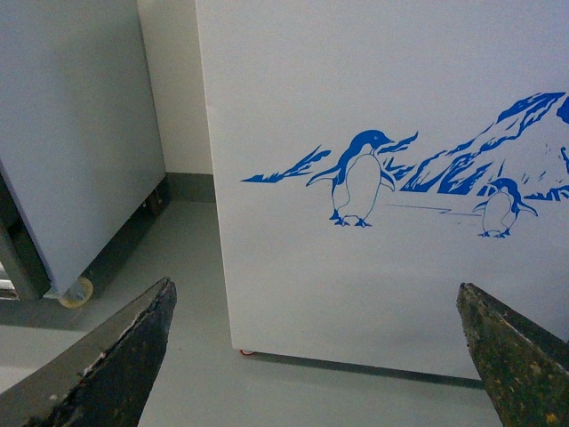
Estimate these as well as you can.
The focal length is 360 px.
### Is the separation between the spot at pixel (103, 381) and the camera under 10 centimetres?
Yes

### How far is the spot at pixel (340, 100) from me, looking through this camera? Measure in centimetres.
Around 37.0 centimetres

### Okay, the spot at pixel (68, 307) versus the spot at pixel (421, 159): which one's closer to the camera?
The spot at pixel (421, 159)

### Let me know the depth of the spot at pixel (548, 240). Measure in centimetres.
Around 41.9 centimetres

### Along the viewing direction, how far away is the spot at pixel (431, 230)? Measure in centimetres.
Around 43.1 centimetres

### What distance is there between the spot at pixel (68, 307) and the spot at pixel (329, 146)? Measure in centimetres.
Around 69.3 centimetres

